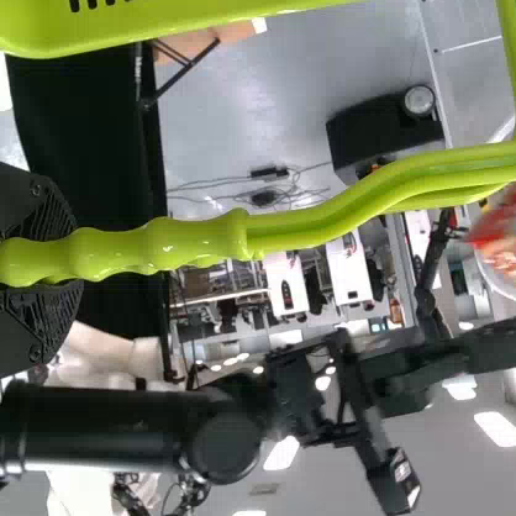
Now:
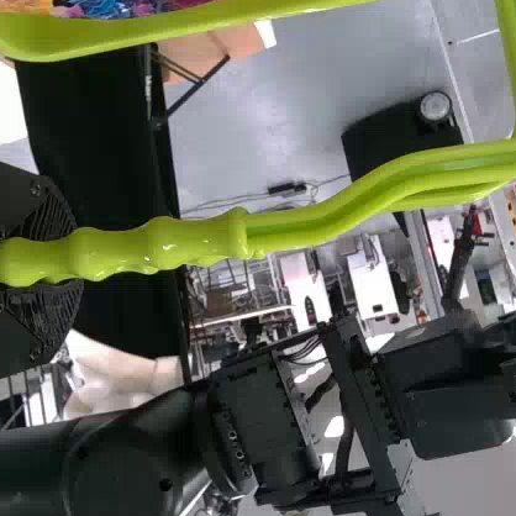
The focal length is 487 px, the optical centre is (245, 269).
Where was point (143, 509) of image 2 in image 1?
moved
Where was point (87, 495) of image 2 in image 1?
moved
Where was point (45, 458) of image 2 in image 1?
moved
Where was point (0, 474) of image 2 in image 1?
moved
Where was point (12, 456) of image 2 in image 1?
moved
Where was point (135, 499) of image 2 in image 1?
moved
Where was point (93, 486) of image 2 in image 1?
moved
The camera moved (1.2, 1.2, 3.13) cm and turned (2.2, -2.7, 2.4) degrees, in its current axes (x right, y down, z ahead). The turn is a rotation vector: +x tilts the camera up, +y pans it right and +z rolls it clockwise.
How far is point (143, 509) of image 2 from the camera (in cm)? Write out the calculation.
Match in image 1: it moved, so can't triangulate
Depth ≈ 26.9 cm
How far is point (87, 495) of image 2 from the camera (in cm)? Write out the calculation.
Match in image 1: it moved, so can't triangulate
Depth ≈ 27.1 cm
